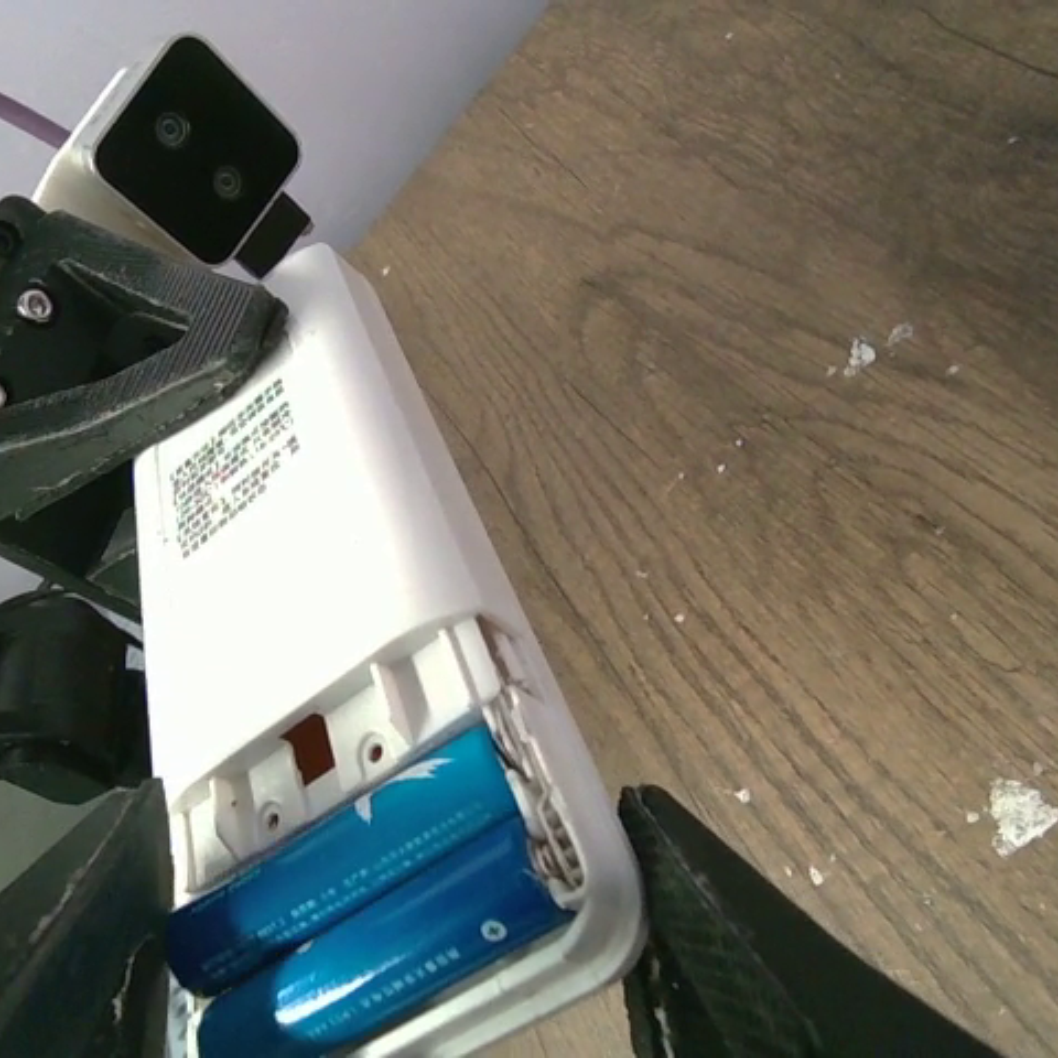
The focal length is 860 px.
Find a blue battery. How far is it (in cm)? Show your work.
Pixel: (433, 805)
Edge pixels: (173, 964), (501, 766)
Apparent span = √((501 - 173)² + (964 - 766)²) = 383 px
True span ≈ 3.9 cm
Depth = focal length × true span / apparent span = 860 × 3.9 / 383 = 8.8 cm
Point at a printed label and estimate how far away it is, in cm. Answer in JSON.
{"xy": [232, 468], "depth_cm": 13.1}
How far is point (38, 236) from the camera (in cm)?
17.6
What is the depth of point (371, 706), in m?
0.10
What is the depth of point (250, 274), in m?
0.23
